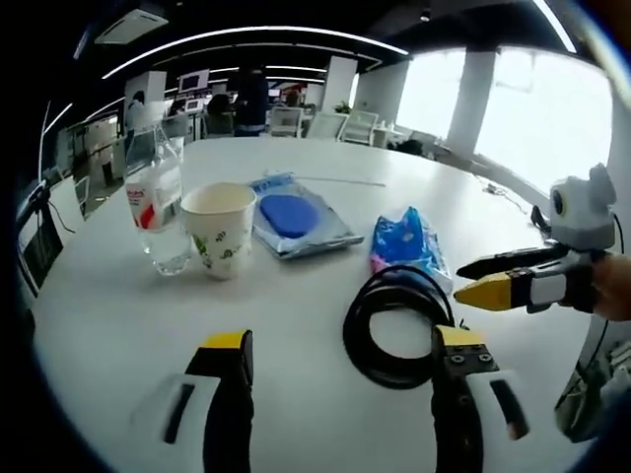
Query: Compute the depth of the blue patterned packet seen at 406,241 in camera coordinates. Give it in centimeters. Reply in plain English.
Result: Depth: 27.4 cm.
Query: Tell me how far into the scene the paper cup seen at 219,228 sits, measured from the camera. Give it in centimeters. Reply in plain English.
Result: I'd estimate 15.3 cm.
Query: The point at 275,285 is it farther from camera than the point at 189,353? Answer yes or no.
Result: yes
Query: Please tell me whether the point at 194,174 or the point at 364,125 is farther from the camera. Reply in plain English.
Result: The point at 364,125, it's more distant.
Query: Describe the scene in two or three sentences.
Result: A white table in an office holds a clear plastic bottle, a paper cup, a couple of packets and a coiled black cable. Two gripper fingers with yellow tips reach in from the bottom edge, and another yellow-tipped gripper device is at the right. Chairs, people and bright windows are visible in the background.
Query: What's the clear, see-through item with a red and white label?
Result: A plastic bottle
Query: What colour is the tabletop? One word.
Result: White
